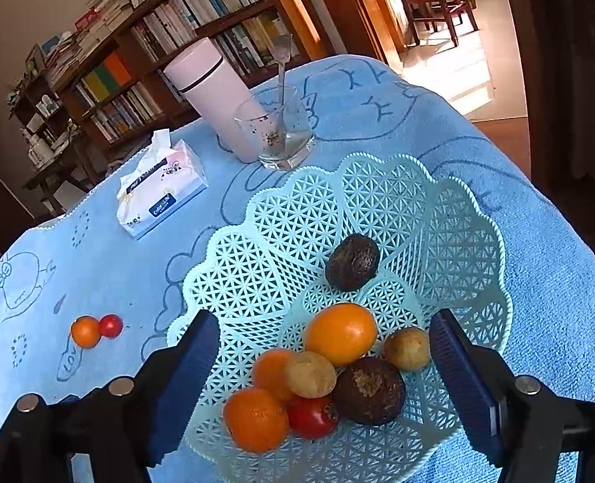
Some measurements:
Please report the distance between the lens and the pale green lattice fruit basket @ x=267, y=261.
27.4 cm.
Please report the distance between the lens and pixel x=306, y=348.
20.3 cm.
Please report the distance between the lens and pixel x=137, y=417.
7.1 cm.
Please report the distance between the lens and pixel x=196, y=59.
33.1 cm.
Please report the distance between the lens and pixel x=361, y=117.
37.4 cm.
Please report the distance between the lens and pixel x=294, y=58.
120.2 cm.
